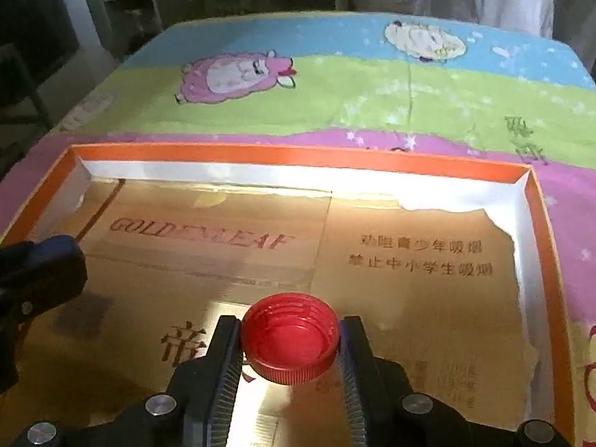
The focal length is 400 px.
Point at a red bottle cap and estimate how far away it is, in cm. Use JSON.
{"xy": [291, 346], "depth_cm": 11.8}
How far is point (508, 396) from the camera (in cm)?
14.1
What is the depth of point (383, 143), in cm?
26.1
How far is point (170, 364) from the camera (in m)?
0.168
